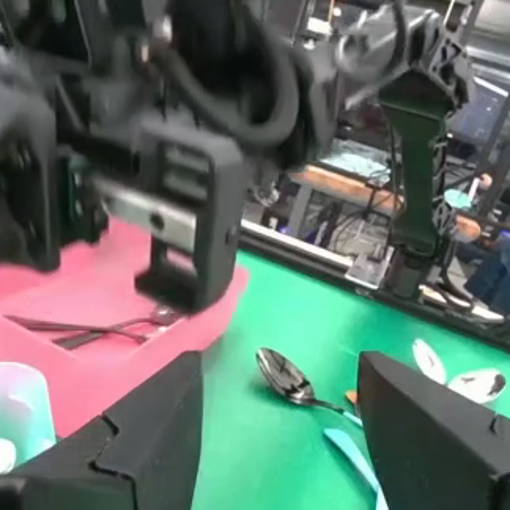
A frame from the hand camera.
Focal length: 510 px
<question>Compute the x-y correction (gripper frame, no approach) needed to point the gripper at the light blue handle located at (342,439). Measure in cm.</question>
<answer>You'd move 7.4 cm right and 19.5 cm down.</answer>
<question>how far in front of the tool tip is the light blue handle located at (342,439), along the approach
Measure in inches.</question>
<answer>9.4 in from the fingertips.</answer>
